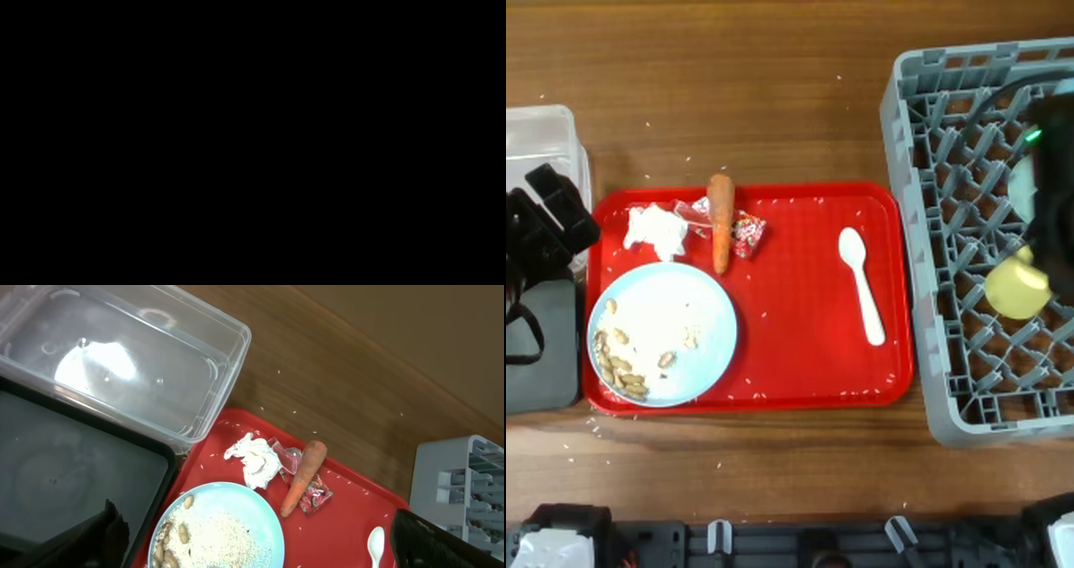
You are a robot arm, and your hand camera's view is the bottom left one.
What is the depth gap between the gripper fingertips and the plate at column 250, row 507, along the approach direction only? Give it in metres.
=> 0.244 metres
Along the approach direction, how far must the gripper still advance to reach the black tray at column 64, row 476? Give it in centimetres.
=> 21.7 centimetres
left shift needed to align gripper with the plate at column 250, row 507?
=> Yes
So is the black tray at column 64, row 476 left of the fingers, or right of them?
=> Left
